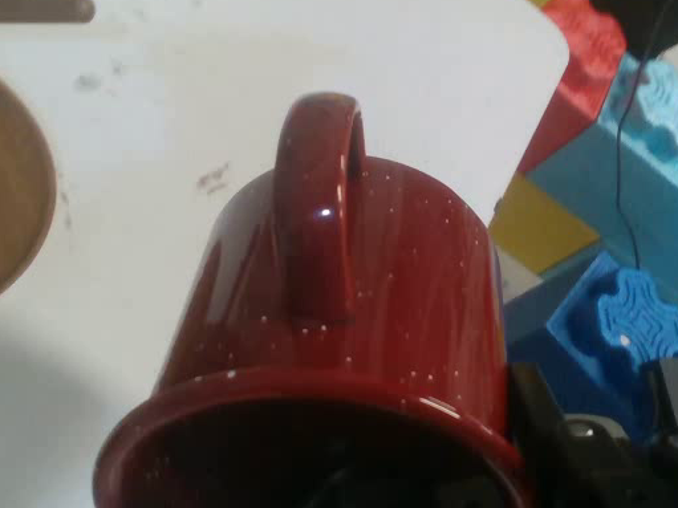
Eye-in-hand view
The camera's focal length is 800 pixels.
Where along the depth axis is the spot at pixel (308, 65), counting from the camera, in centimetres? I'd say 50 cm.
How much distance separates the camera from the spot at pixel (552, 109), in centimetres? I'd say 93 cm.
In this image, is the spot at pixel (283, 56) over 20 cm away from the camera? yep
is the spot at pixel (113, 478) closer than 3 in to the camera nope
